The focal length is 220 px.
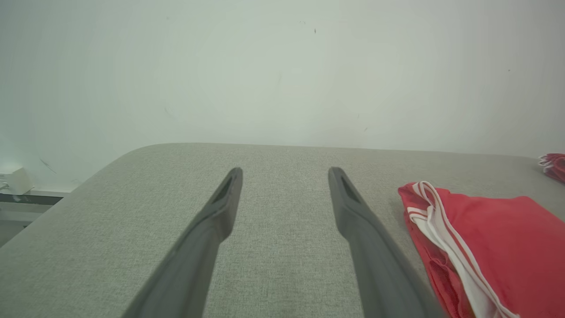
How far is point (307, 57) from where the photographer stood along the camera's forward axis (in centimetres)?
54.2

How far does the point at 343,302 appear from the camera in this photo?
0.186m

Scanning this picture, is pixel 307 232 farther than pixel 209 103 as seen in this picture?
No

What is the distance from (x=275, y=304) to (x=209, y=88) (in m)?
0.530

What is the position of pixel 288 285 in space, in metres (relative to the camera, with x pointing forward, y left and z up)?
(0.197, -0.006, -0.122)

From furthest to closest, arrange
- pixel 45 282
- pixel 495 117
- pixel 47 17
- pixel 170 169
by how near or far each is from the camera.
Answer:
pixel 495 117, pixel 47 17, pixel 170 169, pixel 45 282

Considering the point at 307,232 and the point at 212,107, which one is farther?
the point at 212,107

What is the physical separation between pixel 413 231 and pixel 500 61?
2.077ft

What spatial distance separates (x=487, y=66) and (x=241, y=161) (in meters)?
0.697

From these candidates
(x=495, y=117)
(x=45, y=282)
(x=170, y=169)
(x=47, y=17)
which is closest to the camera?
(x=45, y=282)

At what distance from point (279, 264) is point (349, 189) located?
159mm

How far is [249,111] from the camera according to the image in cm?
60.2

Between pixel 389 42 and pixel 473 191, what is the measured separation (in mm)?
393

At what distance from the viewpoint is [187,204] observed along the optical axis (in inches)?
11.25

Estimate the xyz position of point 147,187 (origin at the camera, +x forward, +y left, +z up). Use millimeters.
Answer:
(321, 202, -51)

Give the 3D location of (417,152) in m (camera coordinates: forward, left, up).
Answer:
(0.480, -0.304, 0.003)

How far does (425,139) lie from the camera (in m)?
0.650

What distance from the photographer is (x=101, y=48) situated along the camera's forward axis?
0.523m

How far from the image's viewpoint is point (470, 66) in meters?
0.558

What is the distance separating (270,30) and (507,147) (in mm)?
819

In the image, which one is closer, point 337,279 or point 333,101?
point 337,279

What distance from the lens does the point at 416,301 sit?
50 millimetres

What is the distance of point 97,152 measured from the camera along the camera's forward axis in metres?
0.651
